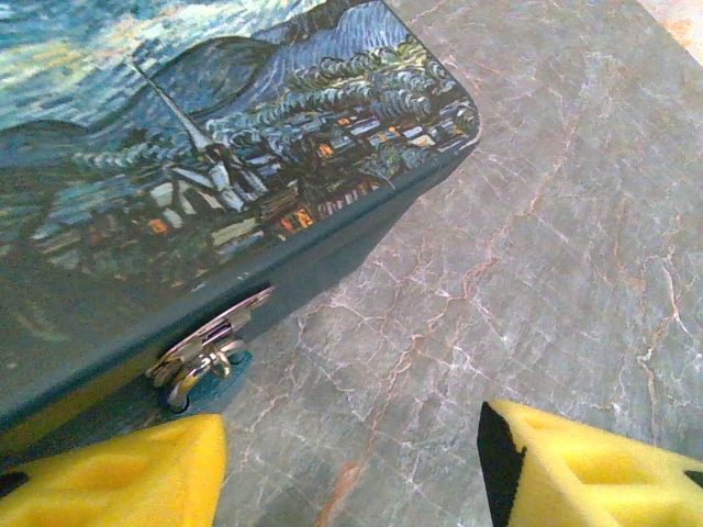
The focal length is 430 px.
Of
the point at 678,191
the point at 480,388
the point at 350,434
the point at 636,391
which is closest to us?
the point at 350,434

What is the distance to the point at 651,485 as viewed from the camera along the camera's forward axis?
6.2 centimetres

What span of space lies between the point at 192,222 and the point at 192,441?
0.128 ft

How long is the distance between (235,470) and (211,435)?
47mm

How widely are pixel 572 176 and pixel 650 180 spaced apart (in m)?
0.079

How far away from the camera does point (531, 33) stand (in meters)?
0.322

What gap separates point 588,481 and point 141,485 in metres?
0.070

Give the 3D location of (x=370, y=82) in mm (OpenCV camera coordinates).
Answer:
(5, -37, 88)

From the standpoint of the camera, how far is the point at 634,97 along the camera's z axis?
1.115 feet

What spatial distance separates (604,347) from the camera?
7.88 inches

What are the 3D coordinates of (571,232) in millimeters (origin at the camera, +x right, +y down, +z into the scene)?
(121, -17, 230)

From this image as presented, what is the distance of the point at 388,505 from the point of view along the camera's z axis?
0.133 meters

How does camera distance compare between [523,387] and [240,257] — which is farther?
[523,387]

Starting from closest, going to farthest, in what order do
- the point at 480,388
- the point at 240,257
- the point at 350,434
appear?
the point at 240,257 → the point at 350,434 → the point at 480,388

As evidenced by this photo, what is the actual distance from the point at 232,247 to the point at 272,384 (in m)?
0.079

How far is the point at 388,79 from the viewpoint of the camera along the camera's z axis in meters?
0.090

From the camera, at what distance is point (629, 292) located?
225mm

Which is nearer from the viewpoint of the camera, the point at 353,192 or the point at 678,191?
the point at 353,192

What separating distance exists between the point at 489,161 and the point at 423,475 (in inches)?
6.35

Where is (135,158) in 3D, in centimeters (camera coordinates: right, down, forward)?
(-3.3, -1.7, 6.8)

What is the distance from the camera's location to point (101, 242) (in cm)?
6.2

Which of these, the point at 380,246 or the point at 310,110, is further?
the point at 380,246

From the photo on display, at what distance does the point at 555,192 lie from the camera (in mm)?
240
